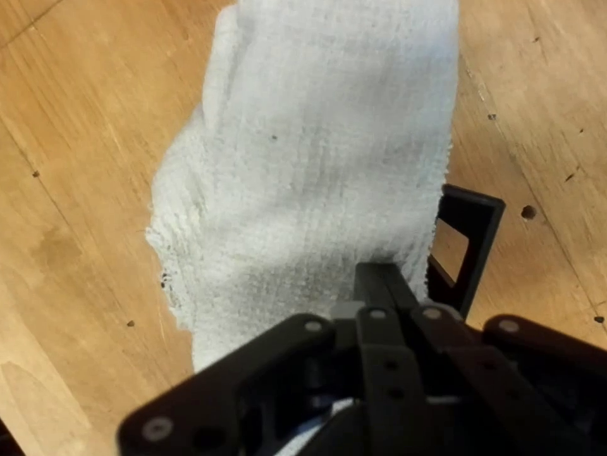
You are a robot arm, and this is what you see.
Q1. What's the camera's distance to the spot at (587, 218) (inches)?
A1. 12.5 in

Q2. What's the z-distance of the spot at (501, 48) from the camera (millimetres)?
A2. 306 mm

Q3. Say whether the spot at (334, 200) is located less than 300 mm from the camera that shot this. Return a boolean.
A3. True

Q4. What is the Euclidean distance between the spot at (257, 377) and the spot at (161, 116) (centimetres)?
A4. 27.8 cm

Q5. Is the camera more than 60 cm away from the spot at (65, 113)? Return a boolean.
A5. False

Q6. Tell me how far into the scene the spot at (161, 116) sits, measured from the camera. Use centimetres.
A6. 33.5 cm

